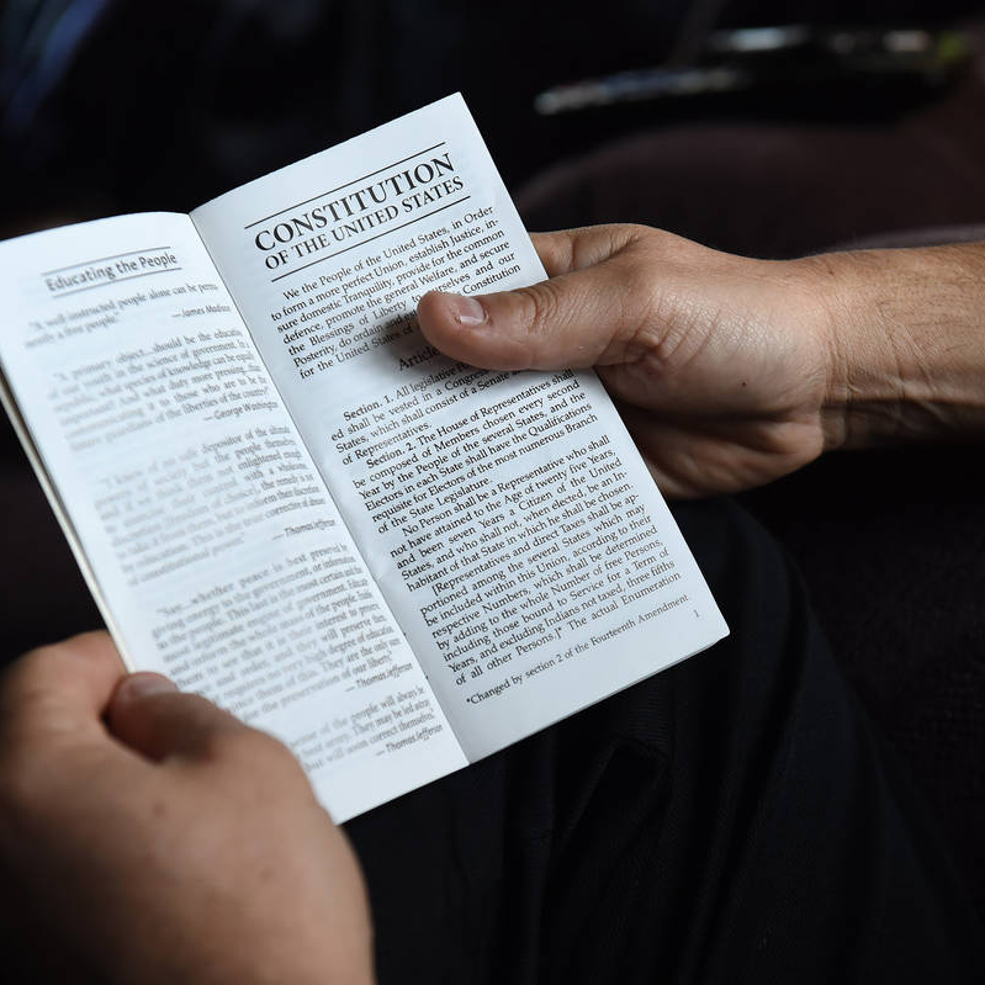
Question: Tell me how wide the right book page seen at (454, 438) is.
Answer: A gripper closing on the right book page seen at (454, 438) needs an opening of about 2.8 inches.

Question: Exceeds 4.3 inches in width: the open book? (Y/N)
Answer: Y

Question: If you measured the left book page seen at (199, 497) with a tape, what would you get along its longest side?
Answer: Measured end to end, the left book page seen at (199, 497) is approximately 6.3 inches.

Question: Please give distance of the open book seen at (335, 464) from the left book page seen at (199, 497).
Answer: Between the open book seen at (335, 464) and the left book page seen at (199, 497), the distance is 1.4 inches.

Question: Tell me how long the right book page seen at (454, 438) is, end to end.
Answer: From one end to the other, the right book page seen at (454, 438) is roughly 6.2 inches.

